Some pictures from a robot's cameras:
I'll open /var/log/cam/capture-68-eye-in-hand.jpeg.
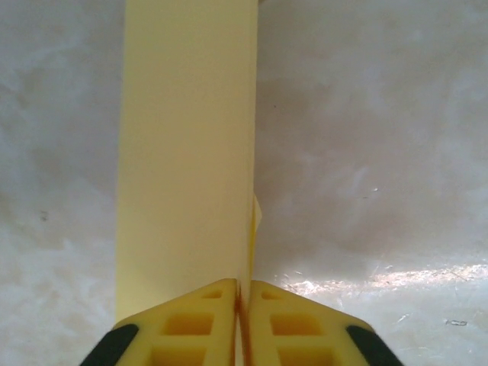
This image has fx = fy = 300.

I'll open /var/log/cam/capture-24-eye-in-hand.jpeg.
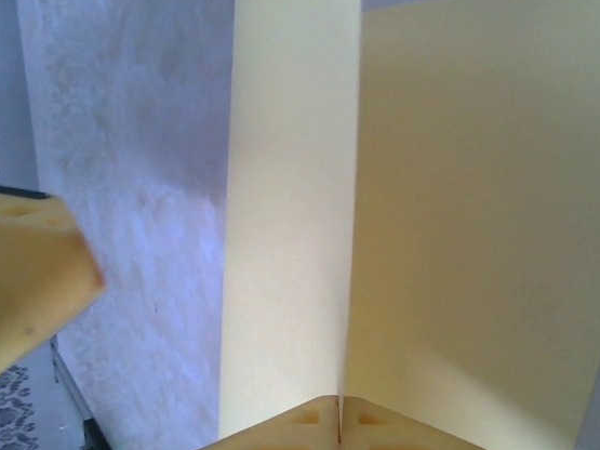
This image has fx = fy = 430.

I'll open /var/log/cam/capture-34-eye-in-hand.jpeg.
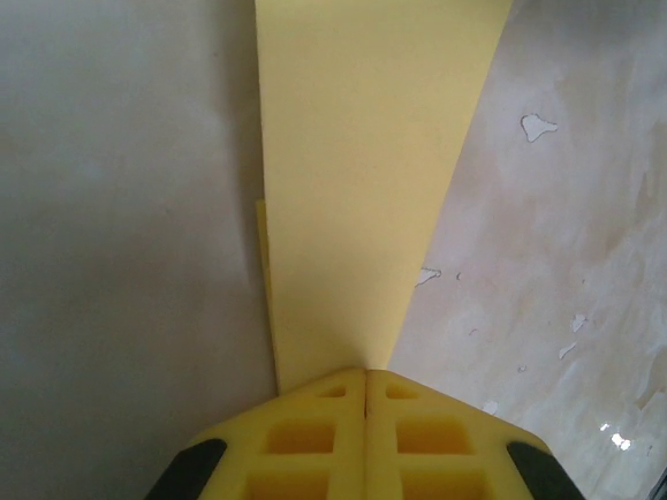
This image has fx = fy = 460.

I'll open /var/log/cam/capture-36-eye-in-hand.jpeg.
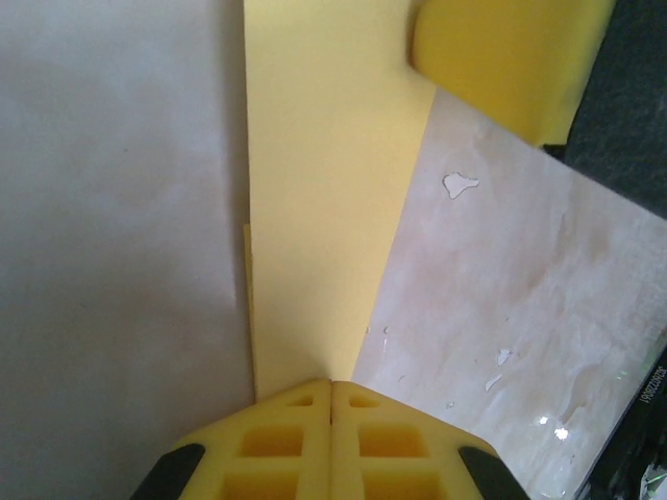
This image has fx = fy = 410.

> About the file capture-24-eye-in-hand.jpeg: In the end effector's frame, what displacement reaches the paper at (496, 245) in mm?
35 right, then 34 up, then 18 forward
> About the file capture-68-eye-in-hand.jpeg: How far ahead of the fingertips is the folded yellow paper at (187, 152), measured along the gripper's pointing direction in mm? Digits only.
56
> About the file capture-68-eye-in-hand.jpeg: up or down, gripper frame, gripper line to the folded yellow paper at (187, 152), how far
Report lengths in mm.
27 up
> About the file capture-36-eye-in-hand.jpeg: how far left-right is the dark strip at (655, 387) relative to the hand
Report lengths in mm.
240 right
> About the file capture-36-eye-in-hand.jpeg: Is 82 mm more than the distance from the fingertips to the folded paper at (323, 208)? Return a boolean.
True
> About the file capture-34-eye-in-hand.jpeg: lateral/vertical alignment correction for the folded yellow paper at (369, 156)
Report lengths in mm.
1 right, then 48 up
